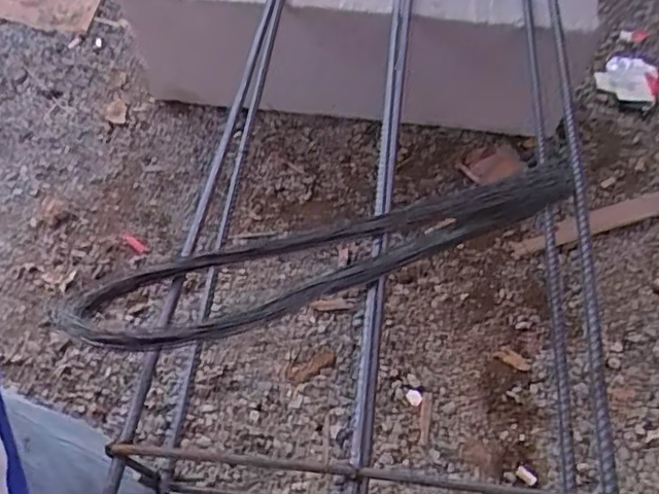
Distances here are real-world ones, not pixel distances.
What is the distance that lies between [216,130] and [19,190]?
0.28m

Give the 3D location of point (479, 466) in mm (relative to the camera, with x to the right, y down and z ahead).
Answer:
(162, 238, 677)

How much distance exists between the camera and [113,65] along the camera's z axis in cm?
94.5

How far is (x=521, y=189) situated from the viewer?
1.658 feet

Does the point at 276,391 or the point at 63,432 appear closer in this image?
the point at 63,432

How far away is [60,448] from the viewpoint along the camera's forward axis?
0.48 m

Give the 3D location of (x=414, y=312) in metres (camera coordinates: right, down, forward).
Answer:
(0.106, 0.081, 0.776)

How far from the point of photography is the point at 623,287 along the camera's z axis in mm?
796

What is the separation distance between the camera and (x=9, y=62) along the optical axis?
3.081ft

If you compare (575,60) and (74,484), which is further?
(575,60)

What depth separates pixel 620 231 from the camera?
2.759ft

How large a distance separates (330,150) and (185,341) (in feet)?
1.68

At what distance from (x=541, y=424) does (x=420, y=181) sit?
0.37 metres

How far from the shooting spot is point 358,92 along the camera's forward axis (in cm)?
85.4

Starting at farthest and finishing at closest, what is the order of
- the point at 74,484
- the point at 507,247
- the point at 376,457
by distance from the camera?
the point at 507,247
the point at 376,457
the point at 74,484

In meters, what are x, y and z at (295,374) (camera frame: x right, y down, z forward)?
(-0.040, 0.148, 0.724)

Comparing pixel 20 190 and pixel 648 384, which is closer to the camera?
pixel 648 384

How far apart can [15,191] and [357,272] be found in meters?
0.58

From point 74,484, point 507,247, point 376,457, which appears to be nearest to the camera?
point 74,484

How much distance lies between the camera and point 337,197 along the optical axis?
0.86 meters

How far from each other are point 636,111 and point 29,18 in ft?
3.11

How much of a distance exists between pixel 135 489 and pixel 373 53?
0.56 metres

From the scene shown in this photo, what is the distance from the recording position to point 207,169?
87.4cm
